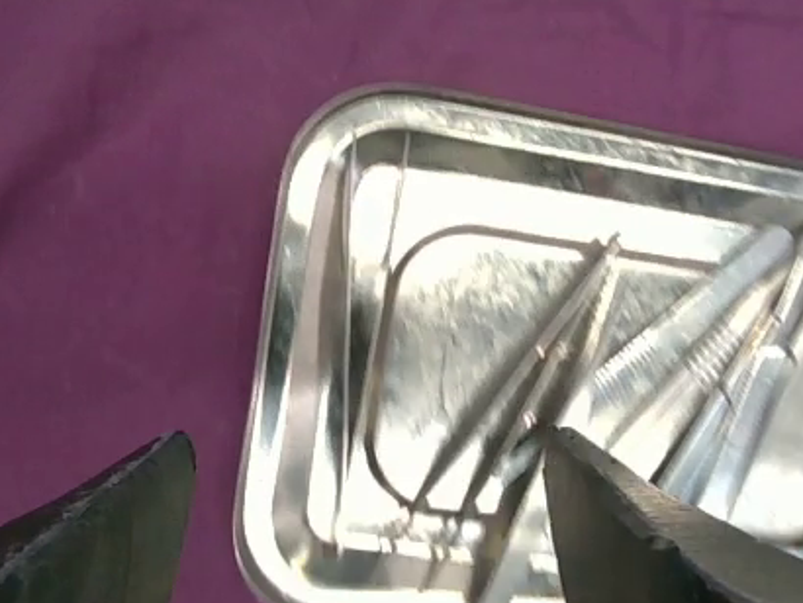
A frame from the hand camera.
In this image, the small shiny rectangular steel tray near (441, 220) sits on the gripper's right.
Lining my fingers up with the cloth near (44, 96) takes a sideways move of 9.5 cm left.
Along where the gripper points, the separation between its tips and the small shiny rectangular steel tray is 9.7 cm.
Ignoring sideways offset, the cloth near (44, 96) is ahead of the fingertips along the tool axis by 10.8 cm.
